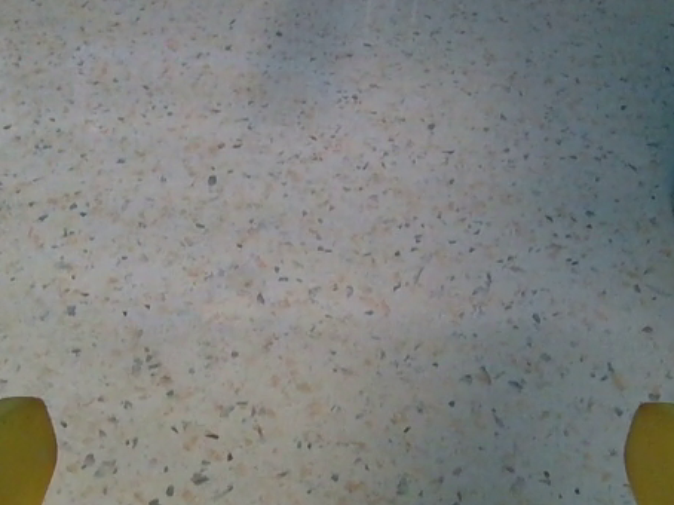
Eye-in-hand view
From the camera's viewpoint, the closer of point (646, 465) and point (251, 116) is point (646, 465).
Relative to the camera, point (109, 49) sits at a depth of 267 mm.
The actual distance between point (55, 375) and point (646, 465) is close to 150 mm.
